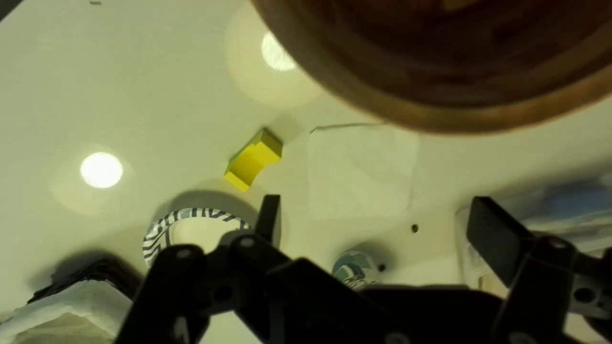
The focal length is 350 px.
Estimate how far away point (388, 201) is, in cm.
43.4
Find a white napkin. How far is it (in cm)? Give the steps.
Location: (360, 172)
Edges: (307, 174), (413, 171)
Size in the image = √((413 - 307)² + (174 - 171)²) = 106 px
Actual size ≈ 12.4 cm
Depth = focal length · actual size / size in the image = 350 · 12.4 / 106 = 40.9 cm
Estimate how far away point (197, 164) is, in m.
0.399
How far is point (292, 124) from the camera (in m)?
0.375
